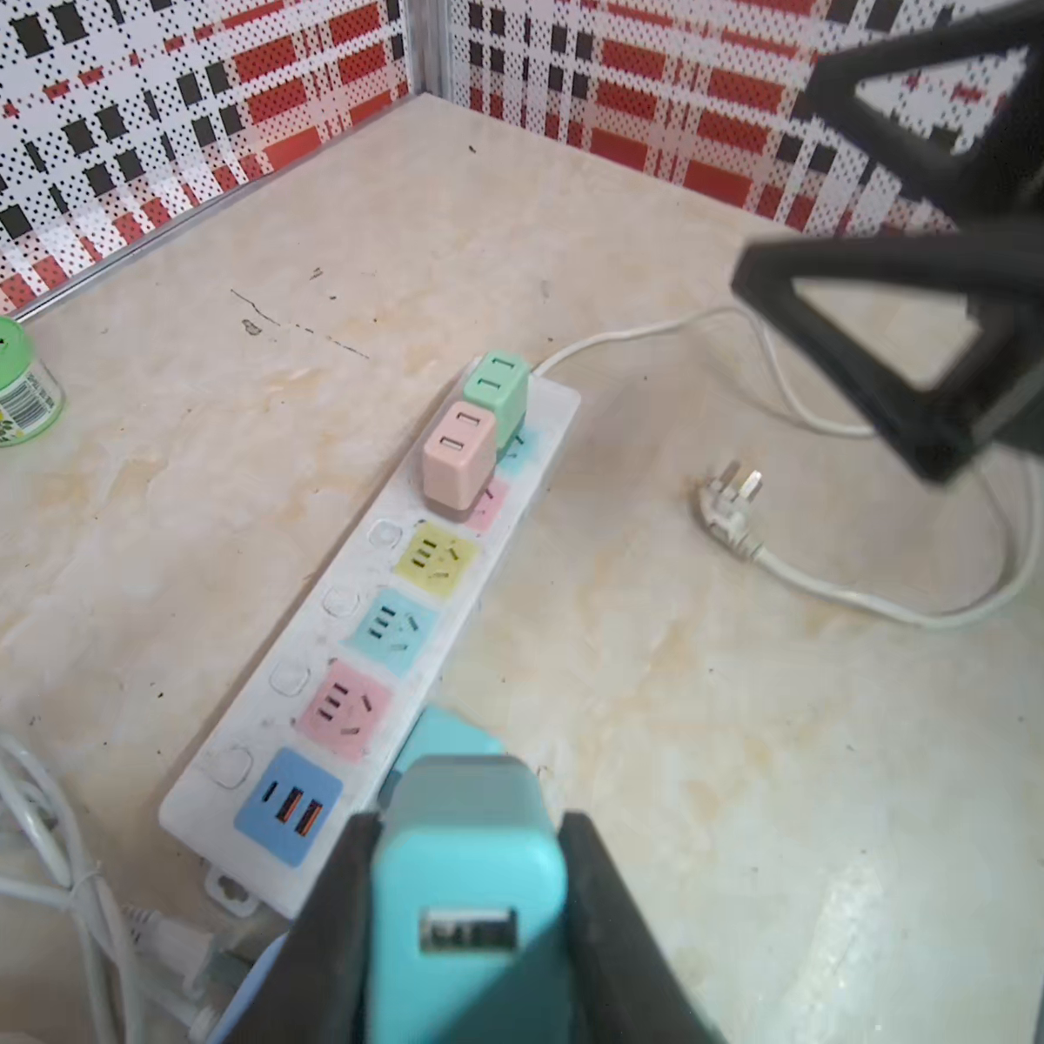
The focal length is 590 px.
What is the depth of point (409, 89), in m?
0.715
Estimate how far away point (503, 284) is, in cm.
48.3
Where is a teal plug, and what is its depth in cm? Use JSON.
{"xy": [465, 913], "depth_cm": 7.4}
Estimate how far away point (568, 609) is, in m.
0.326
